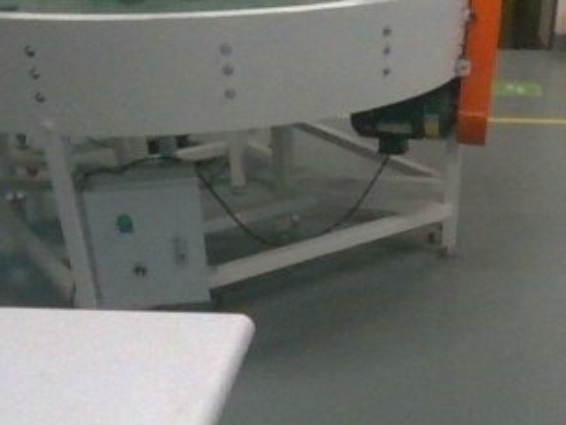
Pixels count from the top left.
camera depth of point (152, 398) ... 21.3 inches
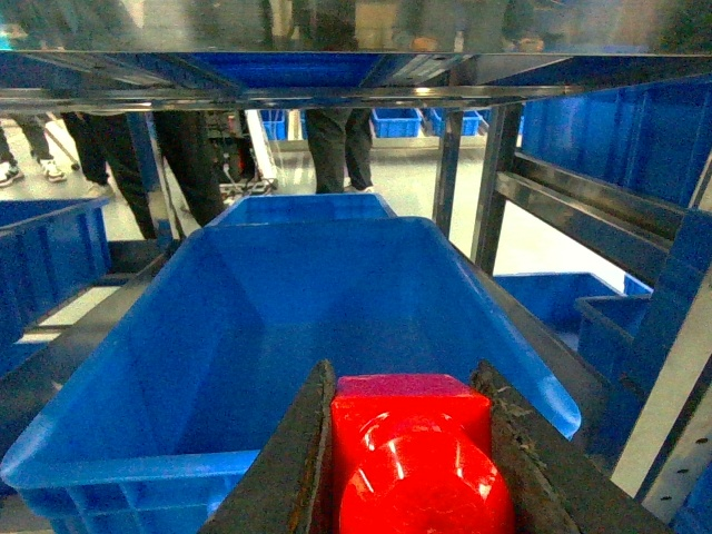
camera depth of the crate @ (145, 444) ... 14.9 inches
